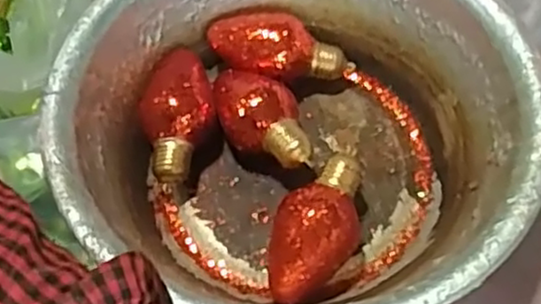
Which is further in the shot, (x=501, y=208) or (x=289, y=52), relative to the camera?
(x=289, y=52)

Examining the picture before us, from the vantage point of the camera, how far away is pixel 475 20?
0.444 metres

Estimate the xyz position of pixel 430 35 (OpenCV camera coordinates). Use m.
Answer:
(0.109, -0.080, 0.480)

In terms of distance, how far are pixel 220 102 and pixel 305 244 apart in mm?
115

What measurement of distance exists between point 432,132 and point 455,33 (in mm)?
73

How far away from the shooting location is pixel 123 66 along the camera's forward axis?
1.529 ft

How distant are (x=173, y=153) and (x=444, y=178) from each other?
18.1 centimetres

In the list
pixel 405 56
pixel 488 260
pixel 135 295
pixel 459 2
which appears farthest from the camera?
pixel 405 56

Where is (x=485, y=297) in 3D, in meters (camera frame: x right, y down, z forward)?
(0.132, 0.089, 0.441)

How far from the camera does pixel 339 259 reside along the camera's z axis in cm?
42.1

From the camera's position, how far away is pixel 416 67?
0.499 metres

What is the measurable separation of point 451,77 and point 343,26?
0.304 feet

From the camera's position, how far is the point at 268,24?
489 millimetres

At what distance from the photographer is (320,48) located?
0.499 meters

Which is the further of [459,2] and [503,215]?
[459,2]

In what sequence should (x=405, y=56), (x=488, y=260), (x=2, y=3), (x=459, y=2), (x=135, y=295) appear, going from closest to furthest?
(x=135, y=295) < (x=488, y=260) < (x=459, y=2) < (x=405, y=56) < (x=2, y=3)

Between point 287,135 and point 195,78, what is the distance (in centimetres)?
7.9

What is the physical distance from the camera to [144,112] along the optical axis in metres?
0.461

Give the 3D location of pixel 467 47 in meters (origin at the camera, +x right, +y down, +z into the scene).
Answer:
(0.127, -0.068, 0.457)

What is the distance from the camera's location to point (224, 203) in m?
0.474

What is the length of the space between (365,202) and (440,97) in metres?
0.089

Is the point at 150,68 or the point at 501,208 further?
the point at 150,68

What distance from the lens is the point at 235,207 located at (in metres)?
0.473
